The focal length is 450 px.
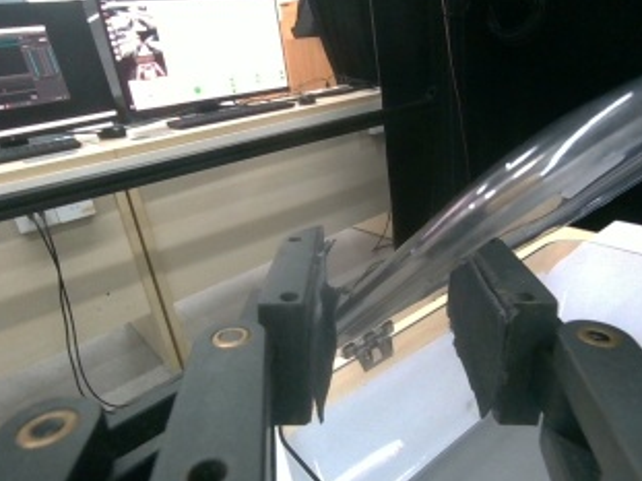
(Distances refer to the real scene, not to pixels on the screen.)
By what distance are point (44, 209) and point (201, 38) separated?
0.962 metres

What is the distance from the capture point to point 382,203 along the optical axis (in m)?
1.852

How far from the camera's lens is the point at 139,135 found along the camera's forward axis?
1370mm

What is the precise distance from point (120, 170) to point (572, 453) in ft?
3.092

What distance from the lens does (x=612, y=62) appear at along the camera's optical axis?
1.024 meters

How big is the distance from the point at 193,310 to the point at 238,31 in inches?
42.03

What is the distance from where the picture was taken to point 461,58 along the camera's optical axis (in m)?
1.267

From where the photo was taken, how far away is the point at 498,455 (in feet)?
0.835

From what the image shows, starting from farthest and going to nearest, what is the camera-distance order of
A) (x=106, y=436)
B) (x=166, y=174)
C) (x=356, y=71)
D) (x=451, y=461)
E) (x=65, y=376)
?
(x=356, y=71), (x=65, y=376), (x=166, y=174), (x=451, y=461), (x=106, y=436)

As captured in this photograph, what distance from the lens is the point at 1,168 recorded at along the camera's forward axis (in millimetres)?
1123

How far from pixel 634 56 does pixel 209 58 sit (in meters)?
1.274

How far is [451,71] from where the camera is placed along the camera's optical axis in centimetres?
127.2

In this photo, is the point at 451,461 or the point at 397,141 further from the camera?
the point at 397,141

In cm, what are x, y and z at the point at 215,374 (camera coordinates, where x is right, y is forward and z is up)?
(-1.5, 6.4, -1.9)

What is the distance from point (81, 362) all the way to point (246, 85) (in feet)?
3.721

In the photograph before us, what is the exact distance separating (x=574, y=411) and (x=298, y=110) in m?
1.520

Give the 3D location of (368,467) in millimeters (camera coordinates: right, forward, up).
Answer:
(28, 261, -133)

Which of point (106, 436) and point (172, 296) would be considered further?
point (172, 296)

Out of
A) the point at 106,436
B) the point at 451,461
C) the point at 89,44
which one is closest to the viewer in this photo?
the point at 106,436

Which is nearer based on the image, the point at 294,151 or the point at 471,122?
the point at 471,122

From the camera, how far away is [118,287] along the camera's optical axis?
1.298 metres

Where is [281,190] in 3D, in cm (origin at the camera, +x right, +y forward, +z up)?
(-13.2, 155.2, 17.1)

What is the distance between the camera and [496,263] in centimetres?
8.6
